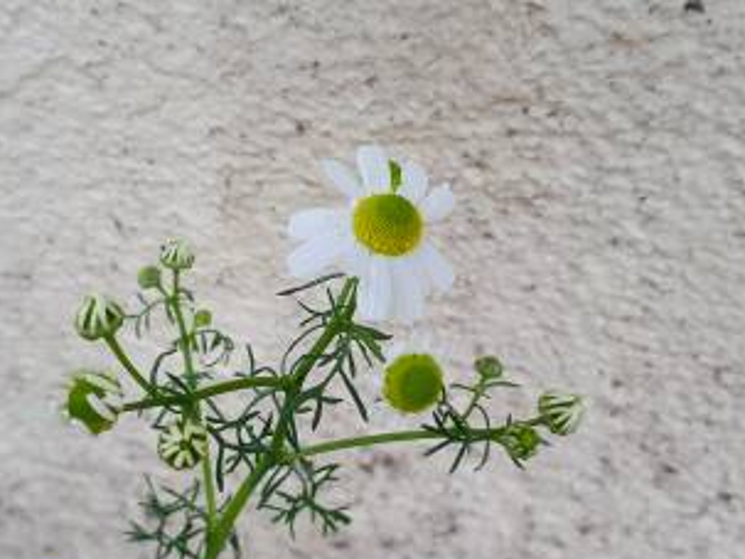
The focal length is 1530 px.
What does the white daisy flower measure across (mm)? 20 mm
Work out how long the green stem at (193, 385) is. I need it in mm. 34 mm
